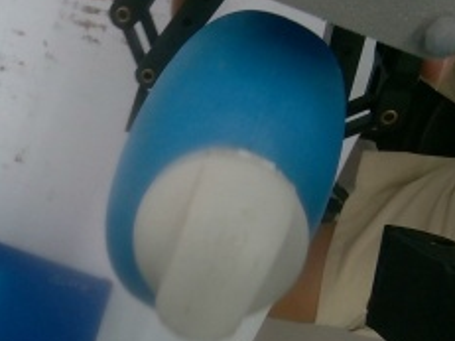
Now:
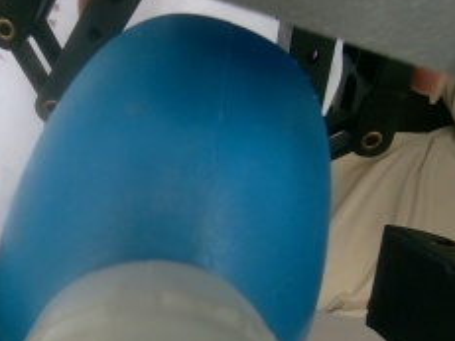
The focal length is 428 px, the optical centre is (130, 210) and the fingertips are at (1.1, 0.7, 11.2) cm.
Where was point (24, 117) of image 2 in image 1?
[68, 115]
